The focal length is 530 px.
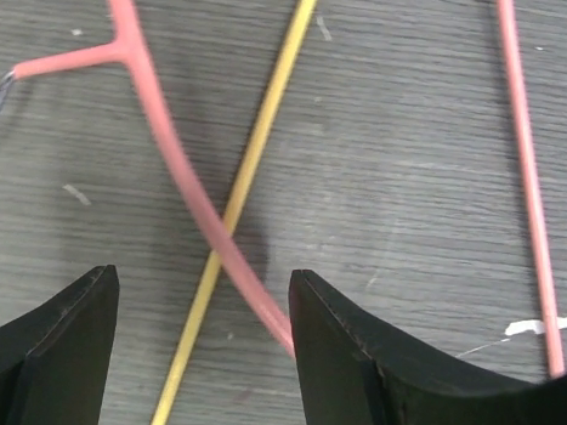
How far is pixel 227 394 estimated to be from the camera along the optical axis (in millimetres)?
182

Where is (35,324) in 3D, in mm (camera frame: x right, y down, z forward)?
(-46, 21, 93)

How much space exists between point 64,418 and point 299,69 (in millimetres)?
124

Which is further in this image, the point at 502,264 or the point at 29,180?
the point at 502,264

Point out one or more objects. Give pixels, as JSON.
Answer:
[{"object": "yellow wire", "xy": [265, 126]}, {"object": "pink wire", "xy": [157, 114]}]

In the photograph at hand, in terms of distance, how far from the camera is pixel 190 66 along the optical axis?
16.4 cm

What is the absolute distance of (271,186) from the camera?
174 millimetres

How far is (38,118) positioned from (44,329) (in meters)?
0.090

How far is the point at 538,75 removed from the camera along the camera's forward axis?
185 millimetres

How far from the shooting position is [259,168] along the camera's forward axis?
17.3 centimetres

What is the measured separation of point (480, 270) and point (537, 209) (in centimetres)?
2.8

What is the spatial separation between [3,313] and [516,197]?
0.585 ft

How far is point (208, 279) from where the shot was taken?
17.5 cm

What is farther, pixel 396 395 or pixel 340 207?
pixel 340 207

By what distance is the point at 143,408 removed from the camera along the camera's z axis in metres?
0.177

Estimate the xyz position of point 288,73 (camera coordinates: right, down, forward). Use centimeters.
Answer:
(0.1, -4.4, 17.0)

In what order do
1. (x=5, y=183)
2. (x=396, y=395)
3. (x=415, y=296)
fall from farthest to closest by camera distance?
1. (x=415, y=296)
2. (x=5, y=183)
3. (x=396, y=395)

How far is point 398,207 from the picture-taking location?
18.3 cm
